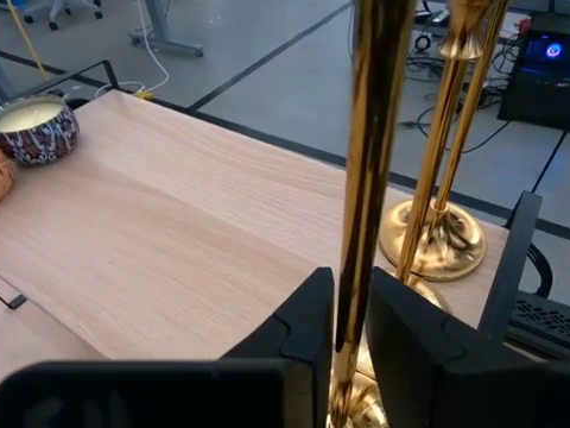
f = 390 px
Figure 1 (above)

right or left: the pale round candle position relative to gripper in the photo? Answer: left
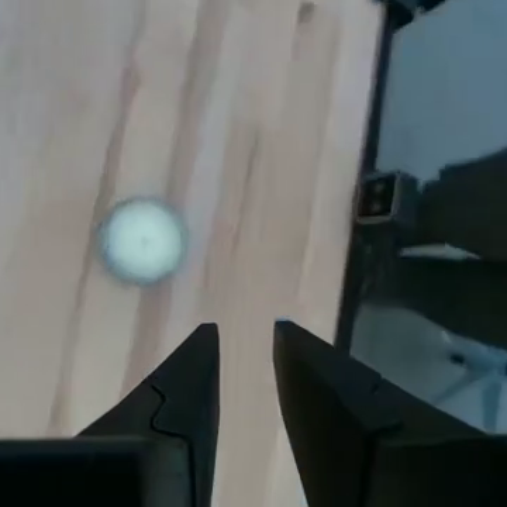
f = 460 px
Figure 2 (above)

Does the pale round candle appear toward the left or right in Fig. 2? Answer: left
